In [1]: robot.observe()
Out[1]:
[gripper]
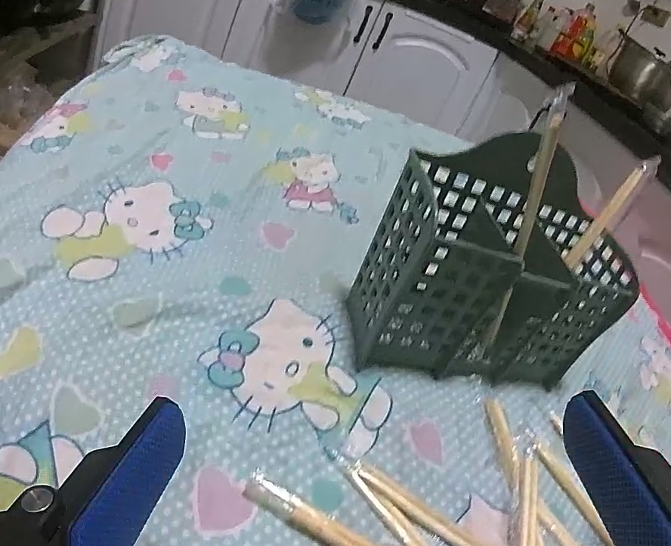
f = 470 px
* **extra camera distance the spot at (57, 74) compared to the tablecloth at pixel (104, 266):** 89.2cm
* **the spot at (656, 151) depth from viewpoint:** 69.5cm
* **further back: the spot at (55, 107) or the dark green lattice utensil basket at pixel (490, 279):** the spot at (55, 107)
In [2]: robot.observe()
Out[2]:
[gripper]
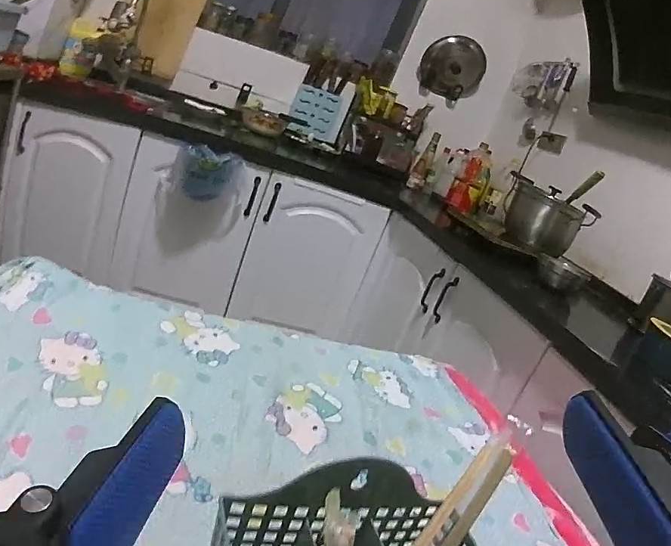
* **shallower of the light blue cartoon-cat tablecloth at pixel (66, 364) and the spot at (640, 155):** the light blue cartoon-cat tablecloth at pixel (66, 364)
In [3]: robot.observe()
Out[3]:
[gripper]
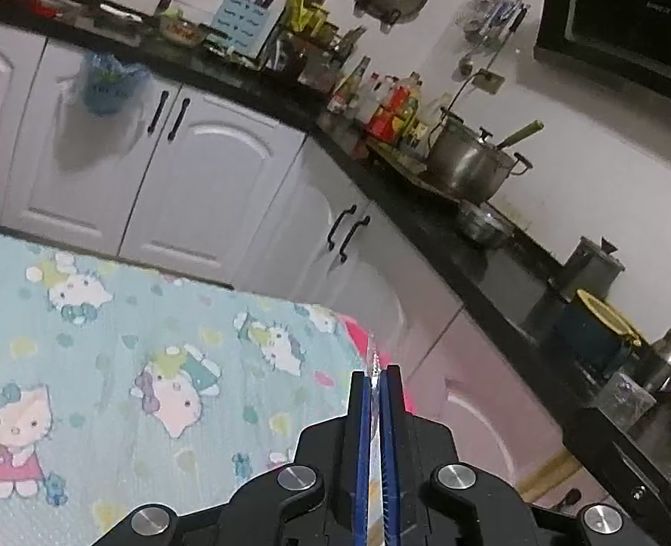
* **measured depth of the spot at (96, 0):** 129.6cm
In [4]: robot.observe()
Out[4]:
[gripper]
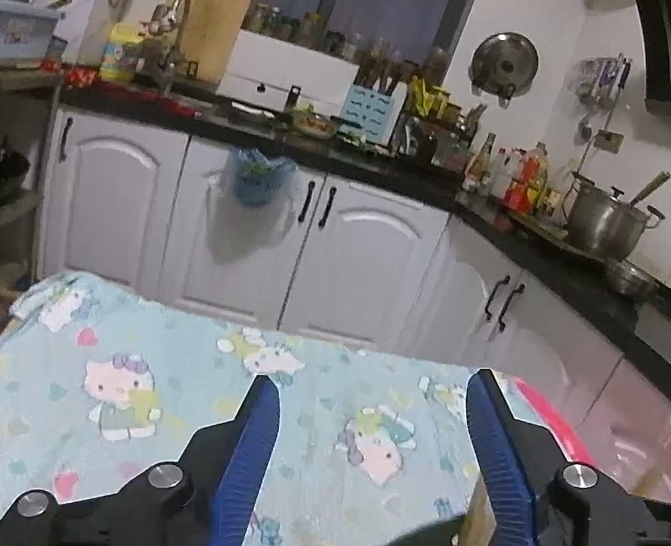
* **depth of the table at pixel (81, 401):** 40.1cm
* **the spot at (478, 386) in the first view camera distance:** 31.6cm
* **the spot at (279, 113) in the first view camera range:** 54.8cm
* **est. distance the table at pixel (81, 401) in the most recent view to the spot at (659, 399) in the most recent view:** 78.0cm
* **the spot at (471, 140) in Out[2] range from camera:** 201.8cm
